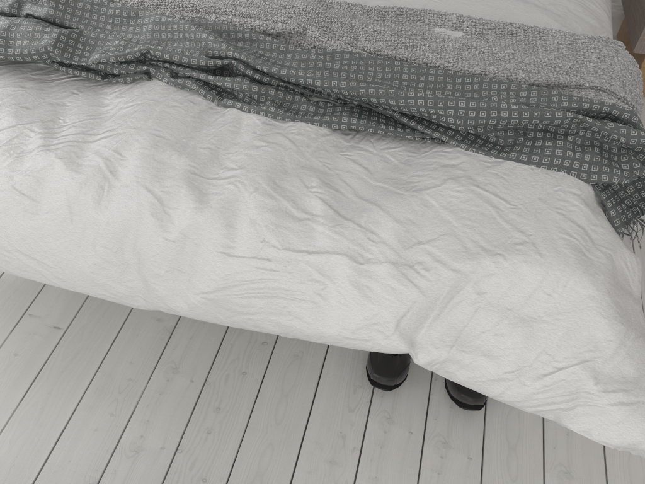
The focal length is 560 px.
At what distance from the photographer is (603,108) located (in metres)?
1.22

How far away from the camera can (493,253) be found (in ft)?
3.59

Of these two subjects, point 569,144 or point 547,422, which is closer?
point 569,144

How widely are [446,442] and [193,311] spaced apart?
0.69 metres

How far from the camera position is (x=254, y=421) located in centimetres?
140

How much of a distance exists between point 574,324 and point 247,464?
2.62 feet

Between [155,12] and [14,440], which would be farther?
[155,12]

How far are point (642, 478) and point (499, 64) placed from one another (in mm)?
1062

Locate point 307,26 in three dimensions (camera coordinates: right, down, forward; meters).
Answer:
(-0.04, -0.58, 1.49)

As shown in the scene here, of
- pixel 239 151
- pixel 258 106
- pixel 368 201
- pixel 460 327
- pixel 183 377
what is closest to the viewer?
pixel 460 327

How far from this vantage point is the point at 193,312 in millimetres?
1213

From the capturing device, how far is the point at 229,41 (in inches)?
59.6

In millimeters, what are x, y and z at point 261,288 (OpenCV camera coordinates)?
(-125, 95, 1136)

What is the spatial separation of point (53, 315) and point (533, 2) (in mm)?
1711

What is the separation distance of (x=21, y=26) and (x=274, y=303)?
101cm

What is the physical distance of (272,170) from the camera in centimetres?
122

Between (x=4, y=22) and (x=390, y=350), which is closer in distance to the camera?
(x=390, y=350)

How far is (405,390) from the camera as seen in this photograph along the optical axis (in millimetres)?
1456

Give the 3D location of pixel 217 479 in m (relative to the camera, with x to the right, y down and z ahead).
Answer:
(-0.24, 0.55, 1.30)

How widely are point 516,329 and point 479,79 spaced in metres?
0.63

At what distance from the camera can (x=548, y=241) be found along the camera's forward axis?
3.62ft

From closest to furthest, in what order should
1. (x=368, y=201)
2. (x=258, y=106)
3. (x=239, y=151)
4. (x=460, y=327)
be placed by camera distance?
(x=460, y=327) → (x=368, y=201) → (x=239, y=151) → (x=258, y=106)

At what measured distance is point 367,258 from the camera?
1.12 meters
